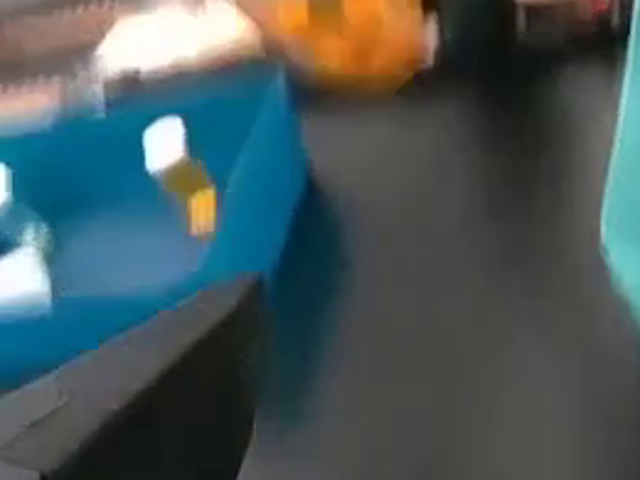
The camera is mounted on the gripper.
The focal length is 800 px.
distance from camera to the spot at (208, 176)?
Maybe 21.1 inches.

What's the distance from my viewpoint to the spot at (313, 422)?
Its depth is about 15.6 inches.

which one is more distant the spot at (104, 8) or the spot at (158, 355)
The spot at (104, 8) is further.

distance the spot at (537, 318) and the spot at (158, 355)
approx 12.8 inches

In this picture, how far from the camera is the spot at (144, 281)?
20.4 inches, roughly.

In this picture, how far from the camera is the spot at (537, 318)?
About 15.1 inches from the camera.

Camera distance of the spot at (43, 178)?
I'd estimate 24.6 inches.

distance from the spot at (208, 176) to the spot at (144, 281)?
I get 3.1 inches.

